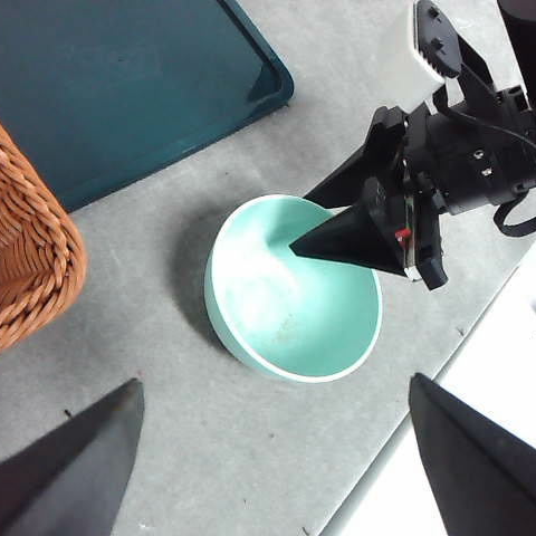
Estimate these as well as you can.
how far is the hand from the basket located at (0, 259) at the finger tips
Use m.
~0.197 meters
